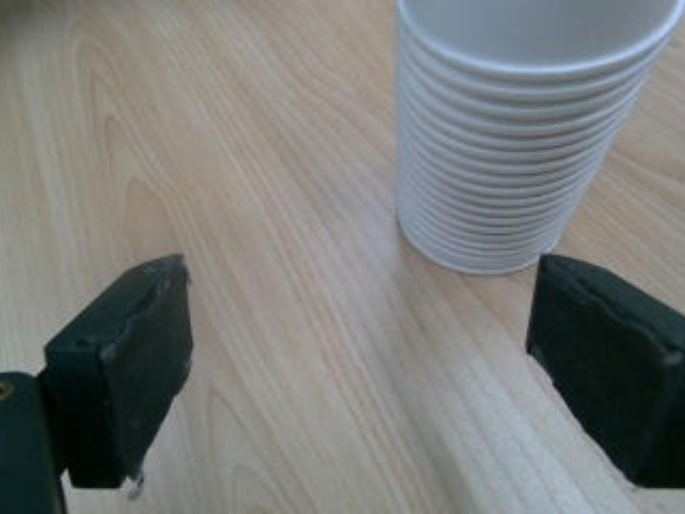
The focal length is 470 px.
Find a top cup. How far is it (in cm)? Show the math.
Location: (514, 39)
Edge pixels: (420, 40), (664, 40)
Size in pixels = 664 − 420 = 244 px
Real size ≈ 5.8 cm
Distance from the camera = focal length × real size / size in pixels = 470 × 5.8 / 244 = 11.2 cm
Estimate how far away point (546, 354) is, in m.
0.090
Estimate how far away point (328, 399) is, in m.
0.176
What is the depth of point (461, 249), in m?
0.179
